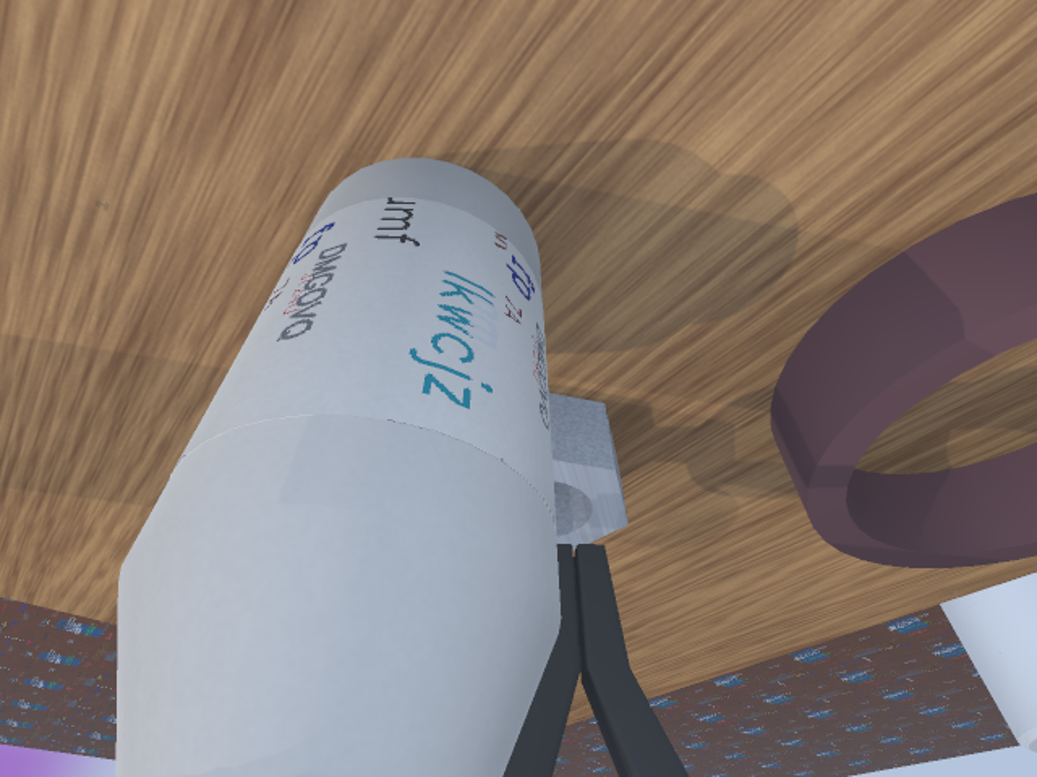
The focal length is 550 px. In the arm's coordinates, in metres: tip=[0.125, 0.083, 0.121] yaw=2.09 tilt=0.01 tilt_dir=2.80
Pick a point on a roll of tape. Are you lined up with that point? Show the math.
Roll of tape: pixel (890, 368)
Spot straight below the gripper: (563, 444)
Offset right in the image ≈ 0.052 m
Offset up in the image ≈ 0.047 m
Image right, in the arm's axes = (cos(yaw), sin(yaw)) = (cos(2.09), sin(2.09)) = (-0.496, 0.868)
Image up, in the arm's axes = (-sin(yaw), cos(yaw)) = (-0.868, -0.496)
Move = offset right * image right + offset up * image up = 0.052 * (-0.496, 0.868) + 0.047 * (-0.868, -0.496) = (-0.067, 0.022) m
New position = tip + move = (0.125, 0.083) + (-0.067, 0.022) = (0.058, 0.105) m
Distance to move = sqrt((-0.067)^2 + 0.022^2) = 0.071 m
Lined up (within 0.02 m)? 0.071 >= 0.02, so no
